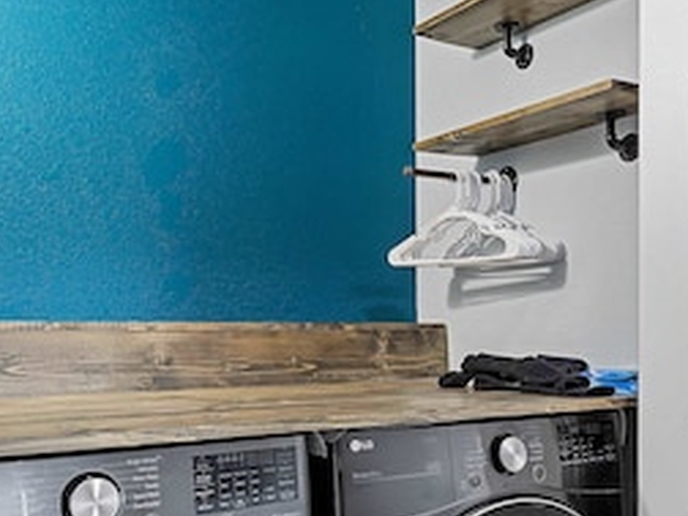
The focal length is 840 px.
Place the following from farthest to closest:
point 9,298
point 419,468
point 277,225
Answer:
1. point 277,225
2. point 9,298
3. point 419,468

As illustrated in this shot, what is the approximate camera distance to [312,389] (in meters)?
2.09

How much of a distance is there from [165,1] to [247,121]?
343mm

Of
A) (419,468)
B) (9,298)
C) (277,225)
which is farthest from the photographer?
(277,225)

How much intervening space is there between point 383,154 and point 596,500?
4.03 ft

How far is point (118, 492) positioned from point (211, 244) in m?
1.10

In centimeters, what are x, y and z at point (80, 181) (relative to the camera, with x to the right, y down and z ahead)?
(-60, -17, 197)

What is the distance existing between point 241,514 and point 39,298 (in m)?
0.93

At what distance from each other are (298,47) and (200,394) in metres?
0.98

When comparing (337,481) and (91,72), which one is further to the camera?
(91,72)

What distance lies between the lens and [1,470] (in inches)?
39.8

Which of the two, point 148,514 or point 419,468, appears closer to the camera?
point 148,514

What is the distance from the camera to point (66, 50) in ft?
6.53

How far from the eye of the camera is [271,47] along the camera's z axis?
2273 mm

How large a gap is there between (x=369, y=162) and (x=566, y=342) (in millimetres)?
767

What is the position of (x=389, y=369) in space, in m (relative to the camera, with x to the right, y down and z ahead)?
(0.13, 0.31, 2.31)

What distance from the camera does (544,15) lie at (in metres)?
2.11

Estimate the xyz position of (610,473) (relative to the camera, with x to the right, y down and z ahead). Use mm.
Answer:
(508, 413, 1566)

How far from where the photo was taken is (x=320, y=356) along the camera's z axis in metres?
2.22

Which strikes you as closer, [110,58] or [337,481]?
[337,481]

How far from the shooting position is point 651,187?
4.99 feet

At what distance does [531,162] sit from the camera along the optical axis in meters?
2.19

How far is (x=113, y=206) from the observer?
2.01 metres
